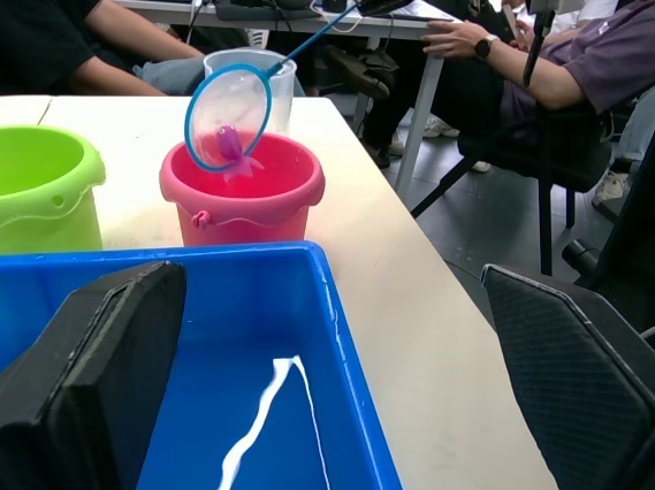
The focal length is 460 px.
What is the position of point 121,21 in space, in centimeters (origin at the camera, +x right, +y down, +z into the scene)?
(-44.7, -48.4, 97.7)

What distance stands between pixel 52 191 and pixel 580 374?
282 millimetres

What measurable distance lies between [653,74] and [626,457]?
1.24 meters

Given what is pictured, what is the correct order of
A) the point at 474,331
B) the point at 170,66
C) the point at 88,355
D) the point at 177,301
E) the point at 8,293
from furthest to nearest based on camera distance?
the point at 170,66 > the point at 474,331 > the point at 8,293 > the point at 177,301 > the point at 88,355

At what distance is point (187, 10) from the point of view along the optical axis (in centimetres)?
100.7

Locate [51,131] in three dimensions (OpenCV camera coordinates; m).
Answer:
(-0.192, -0.078, 0.311)

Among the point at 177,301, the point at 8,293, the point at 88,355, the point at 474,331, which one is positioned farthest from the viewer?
the point at 474,331

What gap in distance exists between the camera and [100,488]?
63 mm

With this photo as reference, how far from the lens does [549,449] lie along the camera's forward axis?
0.08 m

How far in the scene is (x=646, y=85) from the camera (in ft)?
3.41

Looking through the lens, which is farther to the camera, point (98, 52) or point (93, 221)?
point (98, 52)

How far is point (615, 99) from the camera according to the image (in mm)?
1058

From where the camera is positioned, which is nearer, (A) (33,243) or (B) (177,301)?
(B) (177,301)

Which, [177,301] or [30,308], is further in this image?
[30,308]

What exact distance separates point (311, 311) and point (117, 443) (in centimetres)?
19.1

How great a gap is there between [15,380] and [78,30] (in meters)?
1.11

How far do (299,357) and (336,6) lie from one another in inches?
41.27

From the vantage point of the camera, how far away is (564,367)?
72mm

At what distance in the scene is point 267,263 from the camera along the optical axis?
0.26 metres

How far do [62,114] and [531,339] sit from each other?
0.64 meters

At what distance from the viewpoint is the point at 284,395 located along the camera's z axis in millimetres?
250

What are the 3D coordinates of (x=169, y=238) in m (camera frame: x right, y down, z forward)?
(-0.128, -0.005, 0.364)

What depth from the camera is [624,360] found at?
0.06 metres
